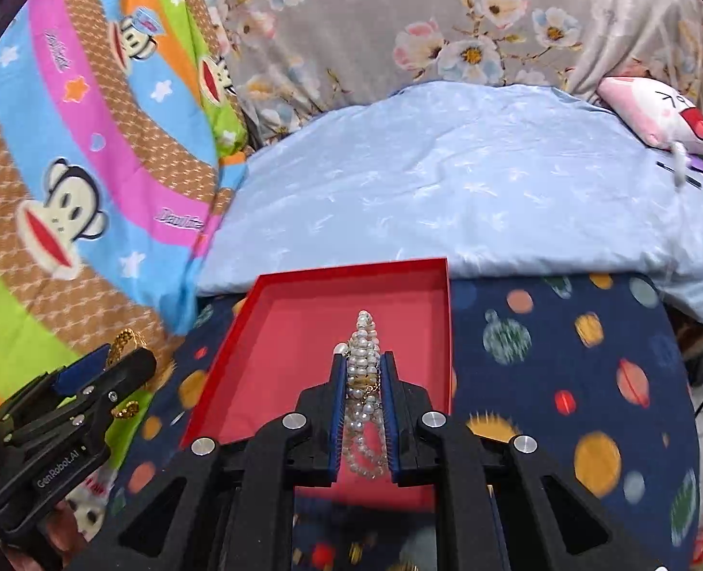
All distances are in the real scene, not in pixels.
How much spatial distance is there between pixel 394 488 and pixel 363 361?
157mm

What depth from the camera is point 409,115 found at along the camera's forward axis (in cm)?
76.1

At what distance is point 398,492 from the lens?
0.645 ft

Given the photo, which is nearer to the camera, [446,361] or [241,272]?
[446,361]

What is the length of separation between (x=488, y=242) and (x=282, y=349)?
0.901 feet

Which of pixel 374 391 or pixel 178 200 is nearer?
pixel 374 391

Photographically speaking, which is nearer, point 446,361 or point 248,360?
point 446,361

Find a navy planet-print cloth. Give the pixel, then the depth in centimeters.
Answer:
[555, 352], 23.8 centimeters

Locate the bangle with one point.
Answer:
(124,340)

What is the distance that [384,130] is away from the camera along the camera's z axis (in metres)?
0.72

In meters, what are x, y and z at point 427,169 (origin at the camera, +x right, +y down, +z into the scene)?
(0.133, -0.208, 0.492)

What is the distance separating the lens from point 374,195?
47.0 cm

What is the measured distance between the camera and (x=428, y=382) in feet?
0.86

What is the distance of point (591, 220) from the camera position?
302mm

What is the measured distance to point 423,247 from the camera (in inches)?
13.75

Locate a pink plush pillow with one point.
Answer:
(661,111)

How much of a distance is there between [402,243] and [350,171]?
0.28 meters

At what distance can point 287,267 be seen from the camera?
398 mm

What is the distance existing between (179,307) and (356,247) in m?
0.30

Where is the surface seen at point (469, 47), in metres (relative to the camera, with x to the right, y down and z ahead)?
(0.359, -0.755, 0.659)
